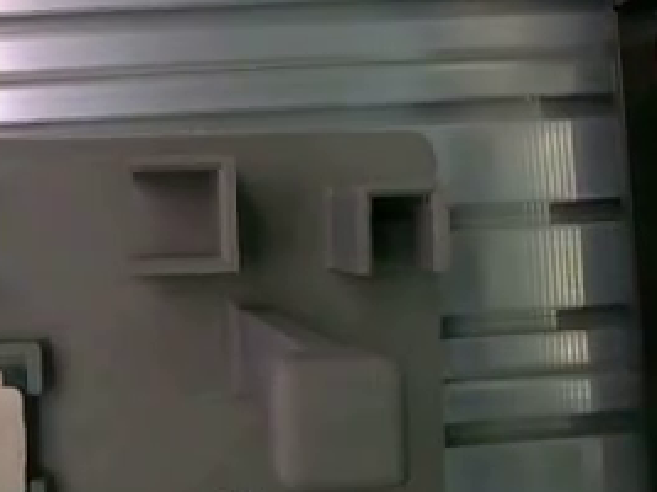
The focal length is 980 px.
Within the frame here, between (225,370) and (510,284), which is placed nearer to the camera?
(225,370)

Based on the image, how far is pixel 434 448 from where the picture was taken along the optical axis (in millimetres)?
371

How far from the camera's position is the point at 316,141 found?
359 millimetres

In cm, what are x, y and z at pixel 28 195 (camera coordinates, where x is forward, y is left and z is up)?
(33.6, 10.6, 1.8)

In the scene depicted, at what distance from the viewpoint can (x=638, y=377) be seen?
0.392 metres

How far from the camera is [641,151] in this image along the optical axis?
37.0cm

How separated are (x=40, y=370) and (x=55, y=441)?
0.031 m

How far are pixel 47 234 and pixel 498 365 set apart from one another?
0.173m

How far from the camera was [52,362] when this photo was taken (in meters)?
0.339

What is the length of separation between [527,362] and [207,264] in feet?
0.452

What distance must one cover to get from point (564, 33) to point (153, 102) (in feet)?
0.514

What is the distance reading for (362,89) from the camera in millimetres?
367

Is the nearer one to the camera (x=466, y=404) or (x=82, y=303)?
(x=82, y=303)

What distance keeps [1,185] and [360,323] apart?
0.139 metres

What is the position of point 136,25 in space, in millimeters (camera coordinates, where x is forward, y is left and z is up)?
(348, 70, 81)

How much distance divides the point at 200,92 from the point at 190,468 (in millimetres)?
136

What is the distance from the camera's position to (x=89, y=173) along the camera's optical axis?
0.340 meters

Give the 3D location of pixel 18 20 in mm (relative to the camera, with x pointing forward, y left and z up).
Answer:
(339, 112, 82)

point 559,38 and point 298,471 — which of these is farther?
point 559,38

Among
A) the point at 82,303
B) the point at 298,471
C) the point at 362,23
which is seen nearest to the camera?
the point at 298,471

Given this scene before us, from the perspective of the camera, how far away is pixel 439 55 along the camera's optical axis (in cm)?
37.3

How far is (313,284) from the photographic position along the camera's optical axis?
35.9 centimetres

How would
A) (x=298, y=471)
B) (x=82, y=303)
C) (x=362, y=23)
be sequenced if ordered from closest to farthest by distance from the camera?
1. (x=298, y=471)
2. (x=82, y=303)
3. (x=362, y=23)
